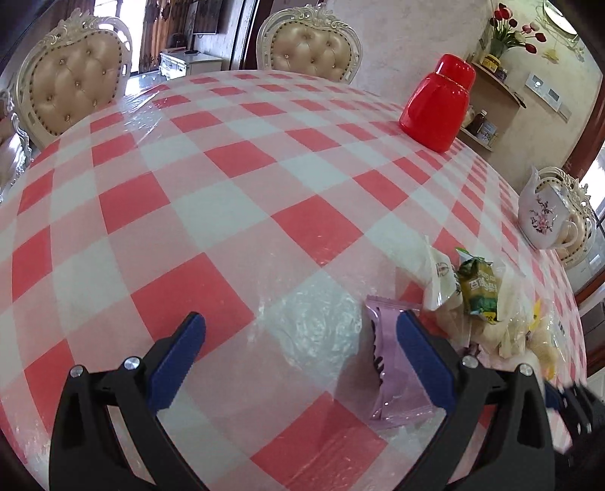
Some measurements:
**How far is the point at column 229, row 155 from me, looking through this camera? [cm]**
About 21.3 cm.

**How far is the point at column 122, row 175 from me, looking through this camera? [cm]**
About 16.2 cm.

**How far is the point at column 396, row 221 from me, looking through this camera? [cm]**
About 21.6 cm.

